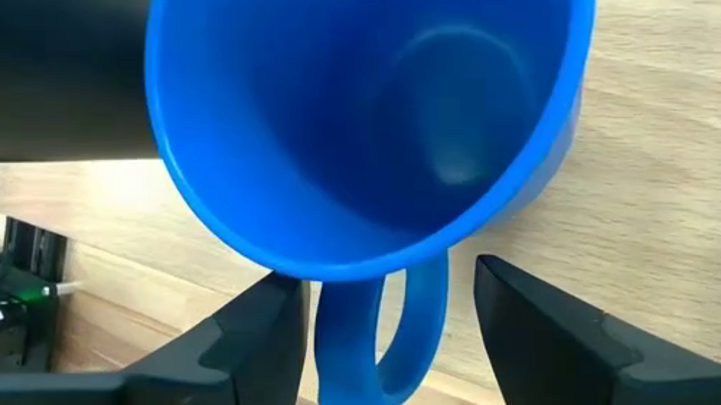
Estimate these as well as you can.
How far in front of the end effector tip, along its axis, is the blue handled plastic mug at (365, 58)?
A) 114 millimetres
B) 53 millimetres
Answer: B
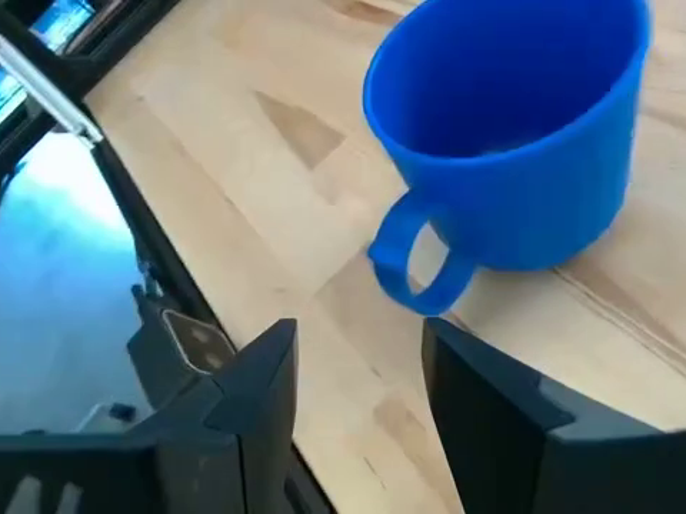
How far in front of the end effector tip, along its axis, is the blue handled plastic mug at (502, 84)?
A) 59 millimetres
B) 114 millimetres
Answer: B
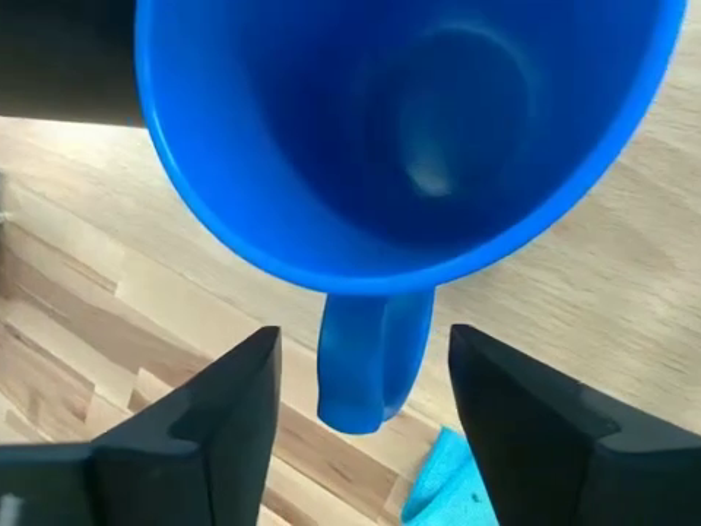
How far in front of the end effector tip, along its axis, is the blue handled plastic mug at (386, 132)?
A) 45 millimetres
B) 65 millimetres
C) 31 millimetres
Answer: B
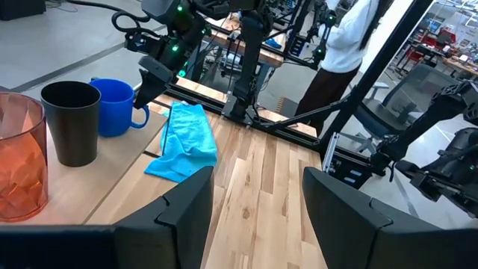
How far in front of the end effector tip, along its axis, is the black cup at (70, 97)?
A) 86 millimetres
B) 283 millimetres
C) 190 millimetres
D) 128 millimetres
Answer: B
